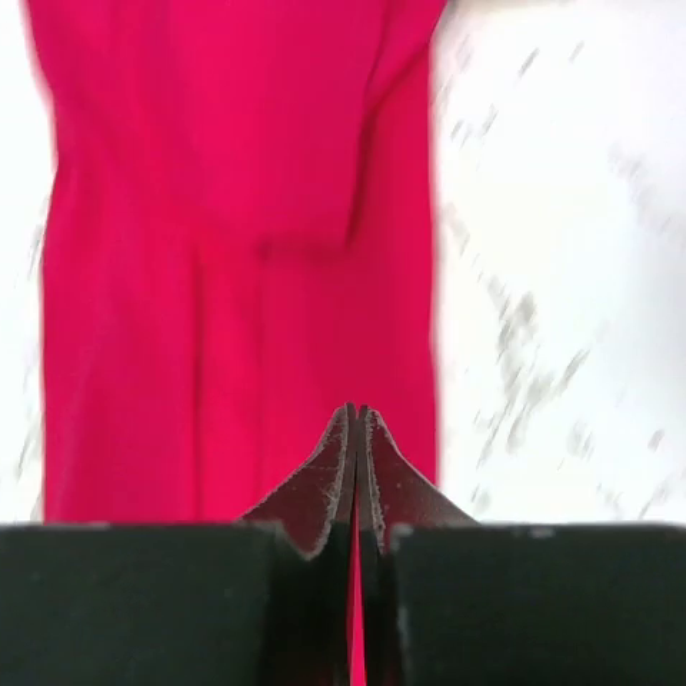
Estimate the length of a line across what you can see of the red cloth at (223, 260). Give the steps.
Real span ≈ 23.7 cm
Opposite edges: (43, 260), (430, 260)
Span in pixels = 430 − 43 = 387 px
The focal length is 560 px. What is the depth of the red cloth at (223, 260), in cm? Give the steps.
Distance = focal length × real span / span in pixels = 560 × 23.7 / 387 = 34.3 cm
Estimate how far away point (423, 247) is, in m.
0.313
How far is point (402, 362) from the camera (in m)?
0.309
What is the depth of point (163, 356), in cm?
32.5
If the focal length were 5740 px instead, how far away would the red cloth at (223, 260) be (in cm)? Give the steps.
Distance = focal length × real span / span in pixels = 5740 × 23.7 / 387 = 351.5 cm
